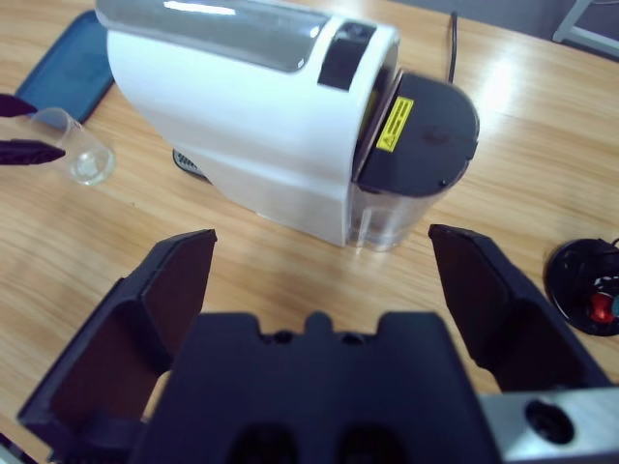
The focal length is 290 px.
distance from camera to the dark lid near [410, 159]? 0.200 m
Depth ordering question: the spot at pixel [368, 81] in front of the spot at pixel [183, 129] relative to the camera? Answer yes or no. yes
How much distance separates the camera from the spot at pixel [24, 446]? 0.320 m
